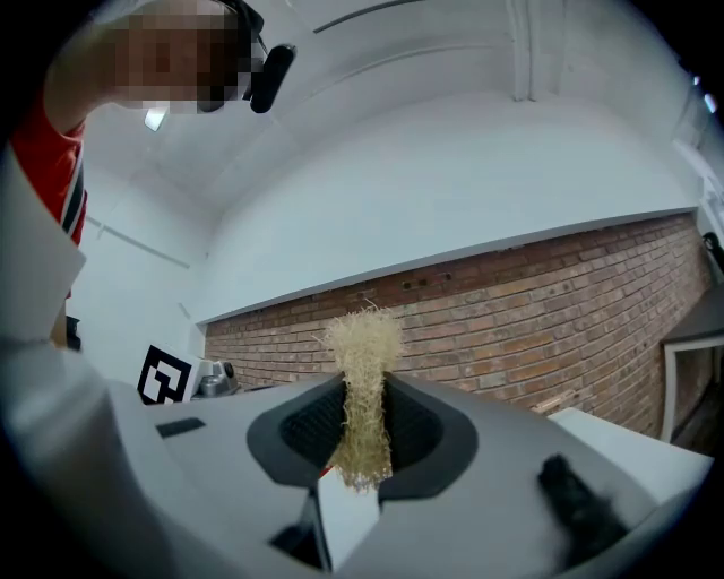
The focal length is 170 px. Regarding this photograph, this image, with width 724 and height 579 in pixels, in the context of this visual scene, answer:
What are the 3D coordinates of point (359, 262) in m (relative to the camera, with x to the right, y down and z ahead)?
(-0.024, -0.125, 0.794)

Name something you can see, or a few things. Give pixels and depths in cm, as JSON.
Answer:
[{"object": "scrubber", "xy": [362, 346], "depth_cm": 10.0}]

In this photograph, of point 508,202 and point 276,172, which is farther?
point 276,172

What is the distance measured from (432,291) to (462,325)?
199 mm

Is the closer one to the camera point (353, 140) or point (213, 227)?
point (353, 140)

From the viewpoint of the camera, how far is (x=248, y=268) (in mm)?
1225

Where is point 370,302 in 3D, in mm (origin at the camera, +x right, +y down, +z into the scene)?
(32, 66, 867)

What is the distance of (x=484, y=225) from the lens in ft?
1.980

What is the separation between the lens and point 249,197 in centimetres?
181.7

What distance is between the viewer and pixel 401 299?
80.6 cm

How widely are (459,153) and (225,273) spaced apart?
214.0 centimetres

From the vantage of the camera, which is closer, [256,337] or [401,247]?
[401,247]

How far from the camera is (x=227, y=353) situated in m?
1.285

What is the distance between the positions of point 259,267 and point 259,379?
818 mm

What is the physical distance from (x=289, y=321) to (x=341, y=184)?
98.8 cm

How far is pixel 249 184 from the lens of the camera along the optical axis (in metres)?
1.829

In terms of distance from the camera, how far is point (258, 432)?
3.8 centimetres

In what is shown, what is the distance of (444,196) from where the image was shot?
2.369 feet
